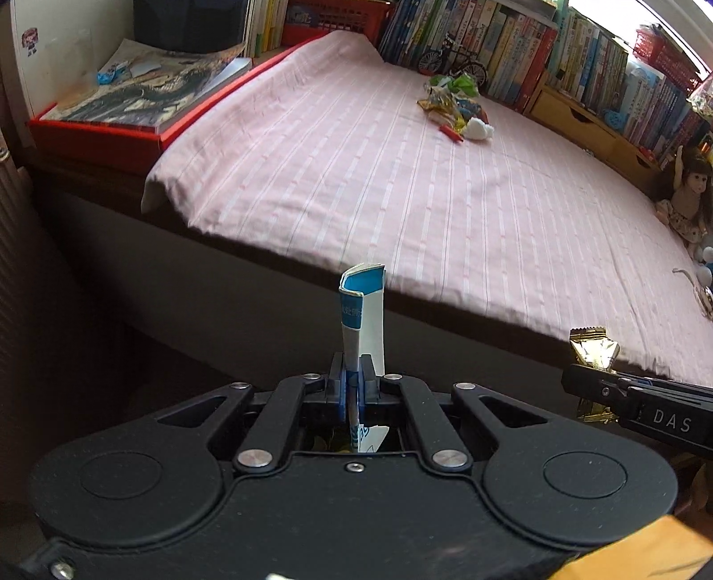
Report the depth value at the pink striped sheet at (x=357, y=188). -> Estimated at 324 millimeters.
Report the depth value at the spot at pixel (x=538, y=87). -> Estimated at 578 millimeters.
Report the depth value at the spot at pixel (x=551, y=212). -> Estimated at 392 millimeters.
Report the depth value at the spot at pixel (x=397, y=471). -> Estimated at 57 millimeters.
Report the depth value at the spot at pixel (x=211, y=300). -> Estimated at 482 millimeters.
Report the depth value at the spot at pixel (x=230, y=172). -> Estimated at 304 millimeters.
